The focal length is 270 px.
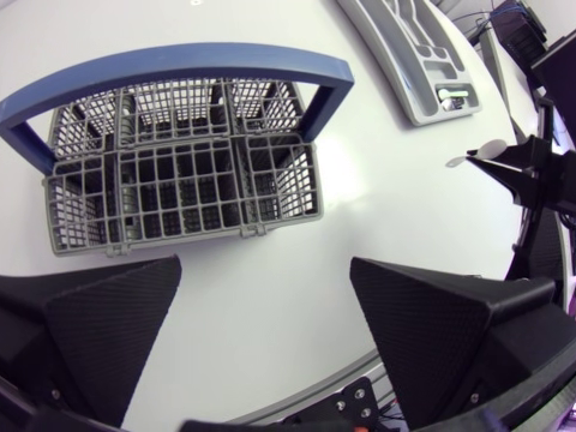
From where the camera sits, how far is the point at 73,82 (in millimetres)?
79

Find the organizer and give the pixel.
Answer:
(420, 60)

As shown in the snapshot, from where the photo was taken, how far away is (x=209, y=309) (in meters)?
0.290

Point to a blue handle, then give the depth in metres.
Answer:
(175, 66), 0.093 metres

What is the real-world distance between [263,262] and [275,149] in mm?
151

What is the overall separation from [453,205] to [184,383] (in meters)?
0.502

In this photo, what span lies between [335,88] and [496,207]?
0.568m

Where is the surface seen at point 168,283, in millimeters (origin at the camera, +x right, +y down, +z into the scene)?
(-44, 26, 93)

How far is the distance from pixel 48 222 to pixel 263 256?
23.1 cm

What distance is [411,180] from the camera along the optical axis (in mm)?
404

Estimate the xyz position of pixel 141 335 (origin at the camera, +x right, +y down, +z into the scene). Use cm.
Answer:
(-4.6, 3.9, 7.2)

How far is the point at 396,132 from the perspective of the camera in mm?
409

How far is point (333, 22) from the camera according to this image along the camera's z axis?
1.352 ft

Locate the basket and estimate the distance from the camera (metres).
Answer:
(181,180), 0.183 metres

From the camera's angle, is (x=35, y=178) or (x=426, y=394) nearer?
(x=426, y=394)

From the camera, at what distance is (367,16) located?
0.372 metres

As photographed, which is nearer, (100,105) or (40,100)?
(40,100)

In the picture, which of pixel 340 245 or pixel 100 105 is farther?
pixel 340 245

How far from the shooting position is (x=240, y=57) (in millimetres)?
104

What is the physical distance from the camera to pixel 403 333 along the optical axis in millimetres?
73
